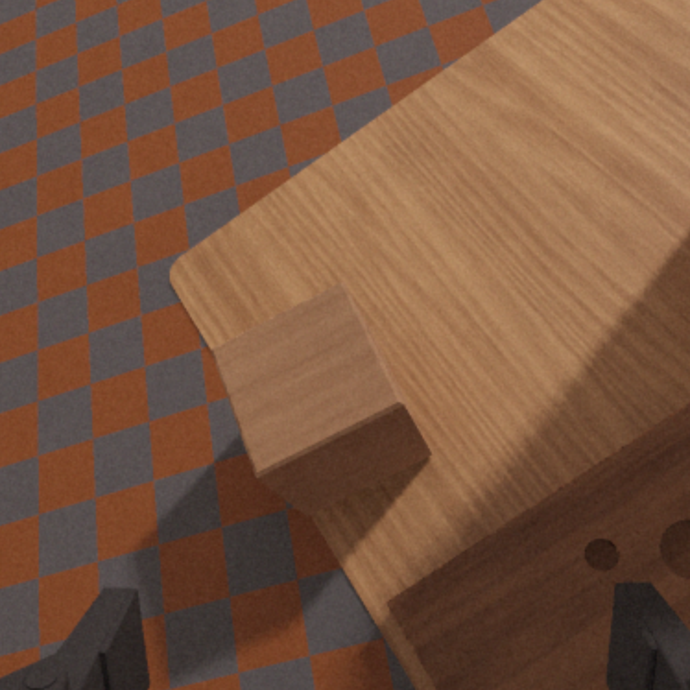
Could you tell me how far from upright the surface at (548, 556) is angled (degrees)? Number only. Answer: 90
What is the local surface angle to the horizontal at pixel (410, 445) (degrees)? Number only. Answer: 90
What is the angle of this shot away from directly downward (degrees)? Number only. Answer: 31
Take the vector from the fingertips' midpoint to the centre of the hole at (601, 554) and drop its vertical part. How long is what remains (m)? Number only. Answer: 0.05
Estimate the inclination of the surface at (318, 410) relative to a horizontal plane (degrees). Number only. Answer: 0
